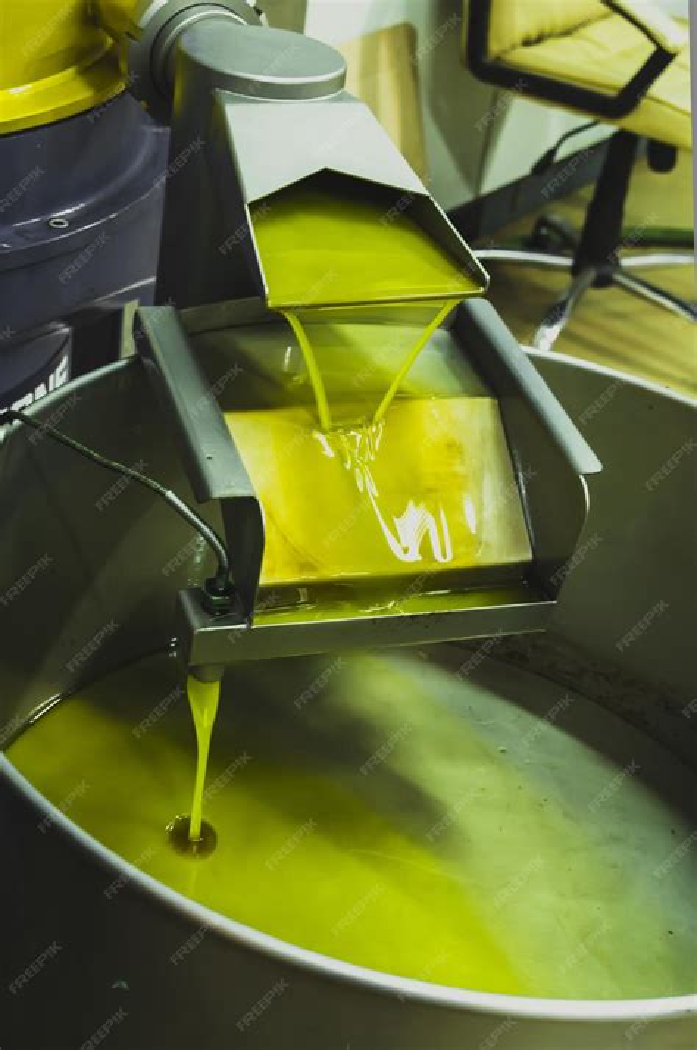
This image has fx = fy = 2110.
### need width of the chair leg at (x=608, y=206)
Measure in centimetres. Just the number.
6

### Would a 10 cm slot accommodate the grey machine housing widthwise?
No.

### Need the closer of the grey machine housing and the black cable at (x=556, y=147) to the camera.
grey machine housing

